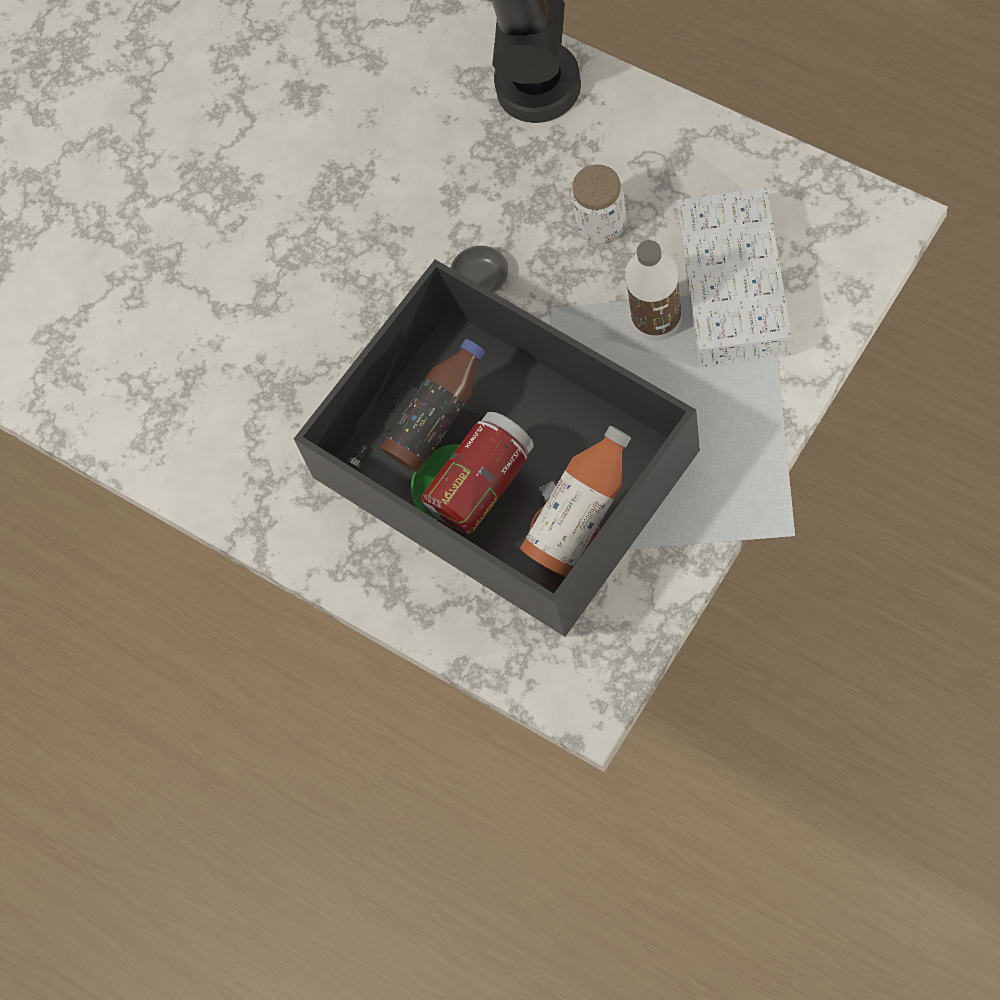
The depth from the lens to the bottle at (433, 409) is 8.8 feet.
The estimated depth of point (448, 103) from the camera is 9.8 feet.
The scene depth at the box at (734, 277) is 9.0 feet.
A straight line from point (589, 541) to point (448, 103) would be 2.3 feet long.
